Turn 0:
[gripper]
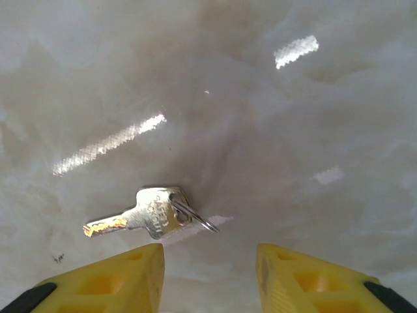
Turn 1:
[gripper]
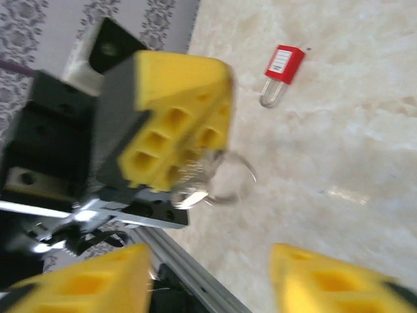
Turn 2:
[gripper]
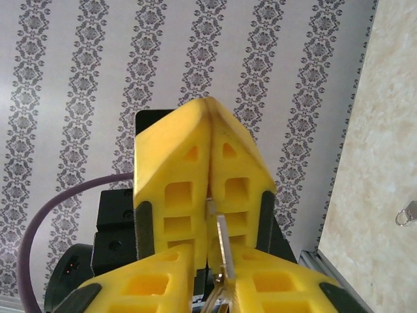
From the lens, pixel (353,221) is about 44.7 cm away.
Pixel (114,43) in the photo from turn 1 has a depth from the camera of 16.6 cm.
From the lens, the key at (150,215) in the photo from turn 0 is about 11.4 cm away.
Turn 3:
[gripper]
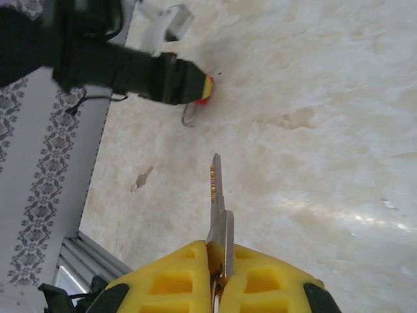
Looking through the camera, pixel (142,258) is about 44.3 cm away.
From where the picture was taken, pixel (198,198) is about 38.4 cm away.
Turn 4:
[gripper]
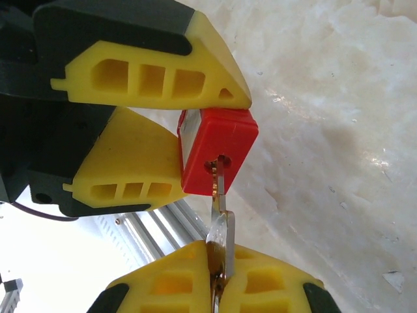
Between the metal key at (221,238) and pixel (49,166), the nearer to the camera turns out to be the metal key at (221,238).
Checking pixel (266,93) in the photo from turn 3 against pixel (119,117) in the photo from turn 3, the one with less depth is pixel (266,93) in the photo from turn 3.
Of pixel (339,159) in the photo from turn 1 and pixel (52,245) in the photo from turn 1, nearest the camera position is pixel (52,245) in the photo from turn 1.
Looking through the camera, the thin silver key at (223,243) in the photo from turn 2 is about 7.7 cm away.
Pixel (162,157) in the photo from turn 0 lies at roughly 10.6 cm from the camera.
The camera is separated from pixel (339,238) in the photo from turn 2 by 48.3 cm.
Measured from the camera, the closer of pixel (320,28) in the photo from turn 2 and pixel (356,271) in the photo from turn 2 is pixel (356,271) in the photo from turn 2.
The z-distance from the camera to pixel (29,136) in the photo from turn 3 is 60.8 cm.
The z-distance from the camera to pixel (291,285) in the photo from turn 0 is 6.3 cm.
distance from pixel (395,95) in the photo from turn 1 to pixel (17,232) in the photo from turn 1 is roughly 33.0 cm
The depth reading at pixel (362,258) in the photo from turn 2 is 40.6 cm.
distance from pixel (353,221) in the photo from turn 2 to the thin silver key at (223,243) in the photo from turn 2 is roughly 45.5 cm
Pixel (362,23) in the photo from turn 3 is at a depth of 27.6 cm.
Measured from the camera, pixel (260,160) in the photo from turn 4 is 26.6 cm away.
